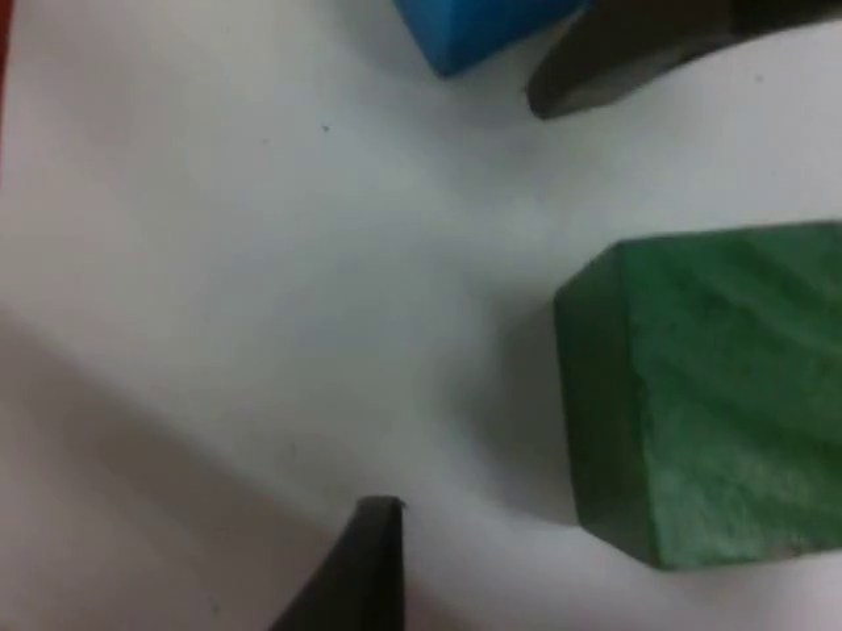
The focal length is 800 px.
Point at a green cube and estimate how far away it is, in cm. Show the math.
Pixel: (711, 395)
Edges: (694, 233), (722, 563)
Size in the image = sqrt((722 - 694)**2 + (563 - 233)**2) = 331 px
True size ~ 4.8 cm
Distance from the camera = focal length * true size / size in the image = 800 * 4.8 / 331 = 11.6 cm
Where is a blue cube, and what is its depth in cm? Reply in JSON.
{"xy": [480, 25], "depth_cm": 16.0}
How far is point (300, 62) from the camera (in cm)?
17.7
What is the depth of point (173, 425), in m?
0.166
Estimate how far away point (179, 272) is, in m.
0.170
